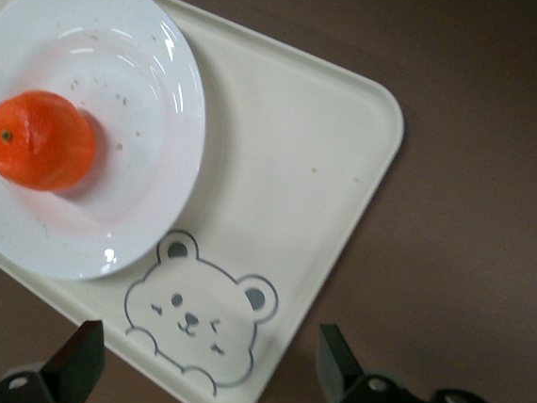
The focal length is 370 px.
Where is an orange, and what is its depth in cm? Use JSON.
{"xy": [40, 141], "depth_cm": 25.0}
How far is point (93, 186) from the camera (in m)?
0.30
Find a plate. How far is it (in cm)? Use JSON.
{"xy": [88, 40], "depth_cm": 29.6}
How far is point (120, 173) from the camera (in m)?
0.29
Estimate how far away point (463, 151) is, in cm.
23.4
